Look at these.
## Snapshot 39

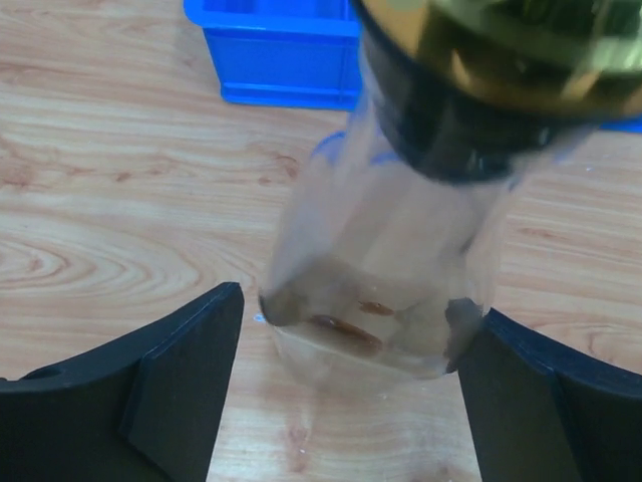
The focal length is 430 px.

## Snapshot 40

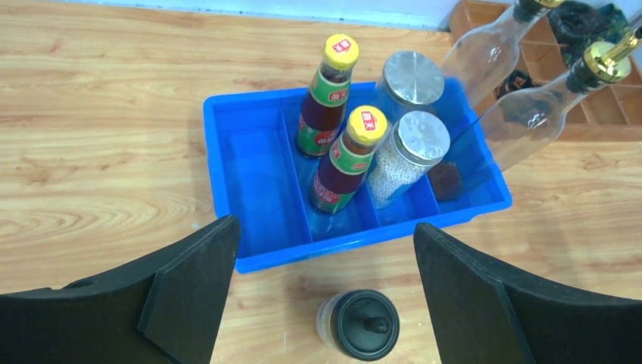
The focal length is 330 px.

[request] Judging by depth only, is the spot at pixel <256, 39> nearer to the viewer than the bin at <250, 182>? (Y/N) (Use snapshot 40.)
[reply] N
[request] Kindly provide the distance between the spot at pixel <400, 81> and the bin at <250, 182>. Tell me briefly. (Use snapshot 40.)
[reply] ~0.227 metres
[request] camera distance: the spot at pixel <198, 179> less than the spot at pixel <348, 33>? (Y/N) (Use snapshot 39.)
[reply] N
